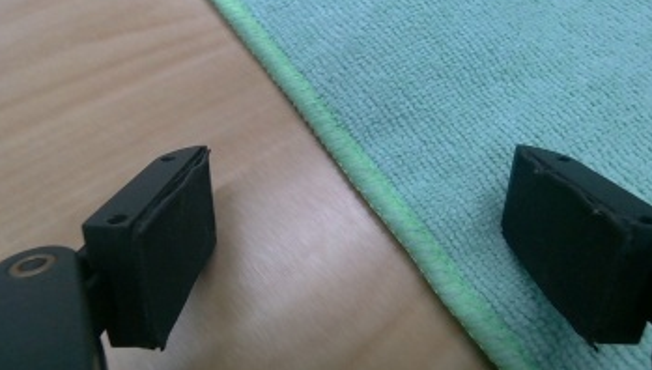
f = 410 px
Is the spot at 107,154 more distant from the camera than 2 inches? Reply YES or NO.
YES
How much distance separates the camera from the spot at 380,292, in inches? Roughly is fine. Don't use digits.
four inches
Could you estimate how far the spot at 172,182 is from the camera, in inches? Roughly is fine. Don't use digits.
three inches
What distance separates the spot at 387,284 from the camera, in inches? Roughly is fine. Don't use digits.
four inches
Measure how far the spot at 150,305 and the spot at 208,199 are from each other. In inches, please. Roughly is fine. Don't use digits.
one inch
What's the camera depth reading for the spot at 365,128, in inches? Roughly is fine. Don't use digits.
five inches
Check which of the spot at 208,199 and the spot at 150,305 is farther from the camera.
the spot at 208,199
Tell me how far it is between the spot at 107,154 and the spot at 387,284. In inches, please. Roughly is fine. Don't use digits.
three inches
